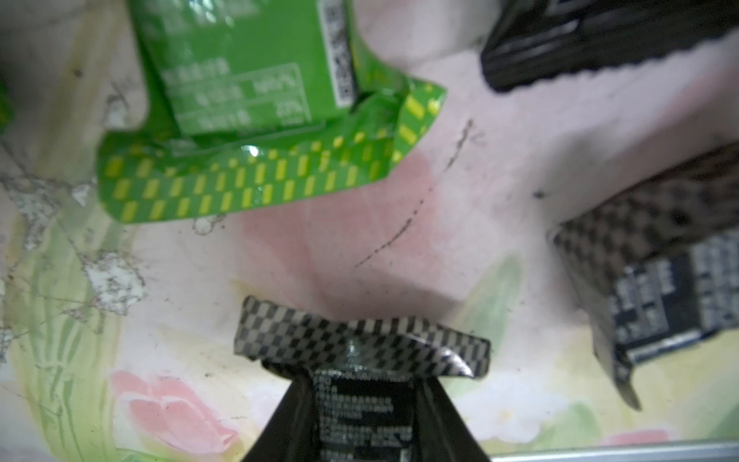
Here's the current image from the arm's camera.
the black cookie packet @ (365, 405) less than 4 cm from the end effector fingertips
Yes

